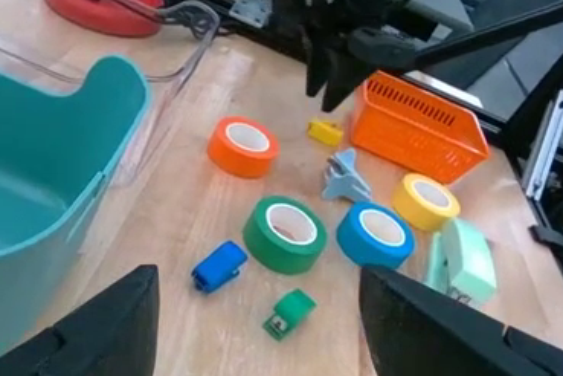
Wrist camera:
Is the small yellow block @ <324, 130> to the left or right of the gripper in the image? right
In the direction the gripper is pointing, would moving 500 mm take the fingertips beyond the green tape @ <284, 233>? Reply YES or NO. YES
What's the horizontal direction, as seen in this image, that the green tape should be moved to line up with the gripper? left
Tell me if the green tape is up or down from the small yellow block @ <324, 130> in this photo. down
